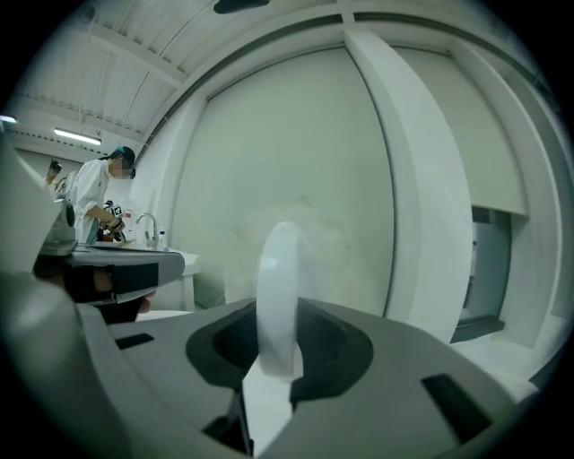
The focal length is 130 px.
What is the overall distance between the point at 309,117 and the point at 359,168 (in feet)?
1.266

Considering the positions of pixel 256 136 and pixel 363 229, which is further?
pixel 256 136

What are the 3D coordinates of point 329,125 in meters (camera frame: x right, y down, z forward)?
(0.196, -0.493, 0.532)

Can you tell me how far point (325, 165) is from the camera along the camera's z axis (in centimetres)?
52.4

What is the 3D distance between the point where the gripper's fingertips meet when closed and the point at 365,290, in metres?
0.445

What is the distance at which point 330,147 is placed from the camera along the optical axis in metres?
0.523

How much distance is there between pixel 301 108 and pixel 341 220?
66.2 cm

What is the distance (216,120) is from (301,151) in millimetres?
959

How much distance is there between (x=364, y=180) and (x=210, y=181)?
869 millimetres

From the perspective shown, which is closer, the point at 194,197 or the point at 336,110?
the point at 336,110

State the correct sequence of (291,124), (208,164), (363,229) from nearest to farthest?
(363,229), (291,124), (208,164)

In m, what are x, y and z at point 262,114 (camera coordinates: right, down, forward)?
(-0.163, -0.736, 0.705)

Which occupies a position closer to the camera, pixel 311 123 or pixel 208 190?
pixel 311 123

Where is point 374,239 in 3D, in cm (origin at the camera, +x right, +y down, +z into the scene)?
(30.1, 3.6, 42.6)

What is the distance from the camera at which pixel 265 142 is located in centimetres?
65.6

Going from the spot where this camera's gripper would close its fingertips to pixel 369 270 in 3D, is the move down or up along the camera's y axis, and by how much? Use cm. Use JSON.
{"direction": "down", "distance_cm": 8.8}

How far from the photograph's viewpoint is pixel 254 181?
2.122 feet

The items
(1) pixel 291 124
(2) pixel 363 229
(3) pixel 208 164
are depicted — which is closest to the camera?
(2) pixel 363 229

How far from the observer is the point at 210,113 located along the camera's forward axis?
0.995m

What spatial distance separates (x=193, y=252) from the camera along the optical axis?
77.1cm

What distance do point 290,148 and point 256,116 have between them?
417 millimetres

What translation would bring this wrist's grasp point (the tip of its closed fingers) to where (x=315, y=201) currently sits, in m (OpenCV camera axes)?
(0.114, -0.165, 0.416)

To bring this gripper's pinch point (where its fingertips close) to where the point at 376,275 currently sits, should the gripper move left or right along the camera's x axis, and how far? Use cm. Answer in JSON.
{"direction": "right", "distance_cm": 31.2}

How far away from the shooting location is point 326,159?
52.4cm

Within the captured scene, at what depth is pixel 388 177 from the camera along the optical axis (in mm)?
418

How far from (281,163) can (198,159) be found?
31.16 inches

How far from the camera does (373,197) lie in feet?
1.441
